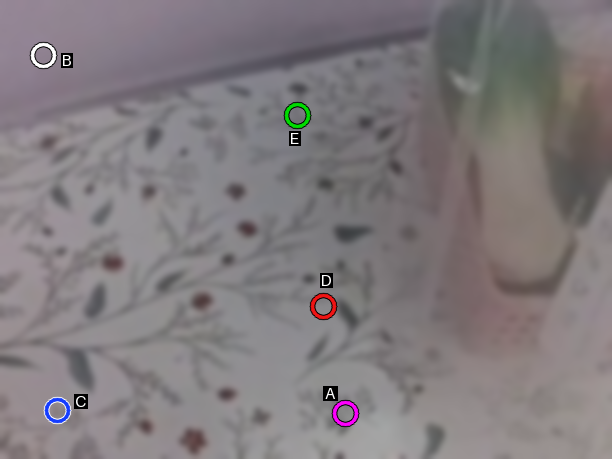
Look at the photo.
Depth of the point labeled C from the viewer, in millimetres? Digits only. 417
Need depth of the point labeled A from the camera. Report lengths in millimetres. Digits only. 435
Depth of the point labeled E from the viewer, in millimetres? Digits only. 618
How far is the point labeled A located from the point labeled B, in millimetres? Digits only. 394
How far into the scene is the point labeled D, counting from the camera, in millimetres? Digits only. 488
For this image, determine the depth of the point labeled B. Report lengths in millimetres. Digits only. 566
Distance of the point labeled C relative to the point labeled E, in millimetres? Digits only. 334
